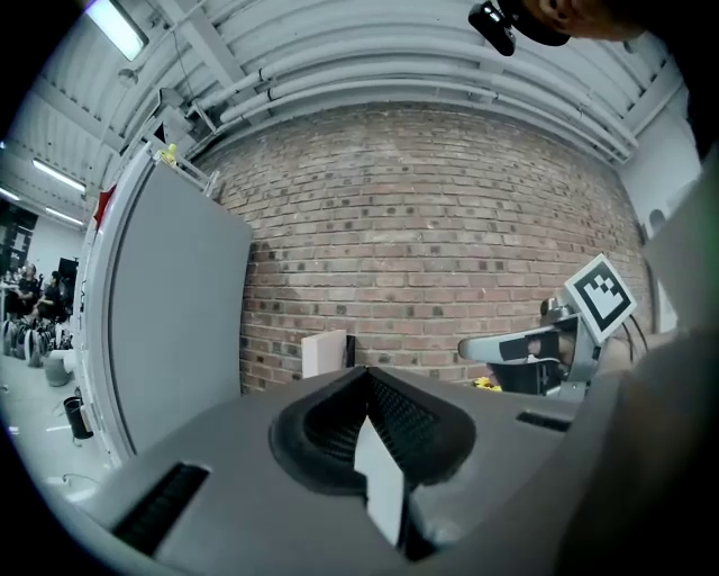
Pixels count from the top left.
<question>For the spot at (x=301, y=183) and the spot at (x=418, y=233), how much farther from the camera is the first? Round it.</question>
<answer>Roughly 5 inches.</answer>
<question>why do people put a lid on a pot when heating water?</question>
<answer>To make it boil faster.</answer>
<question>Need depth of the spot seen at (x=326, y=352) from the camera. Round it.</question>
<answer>17 inches from the camera.</answer>
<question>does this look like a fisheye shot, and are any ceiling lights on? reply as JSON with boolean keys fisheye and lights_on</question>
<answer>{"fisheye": true, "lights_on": true}</answer>
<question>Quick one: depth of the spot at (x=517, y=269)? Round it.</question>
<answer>I'd estimate 22 inches.</answer>
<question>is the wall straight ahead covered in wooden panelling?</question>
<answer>No, it's brick.</answer>
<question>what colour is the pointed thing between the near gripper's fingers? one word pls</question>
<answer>White</answer>
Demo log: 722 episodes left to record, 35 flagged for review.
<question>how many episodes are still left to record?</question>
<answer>There are 722 episodes left to record.</answer>
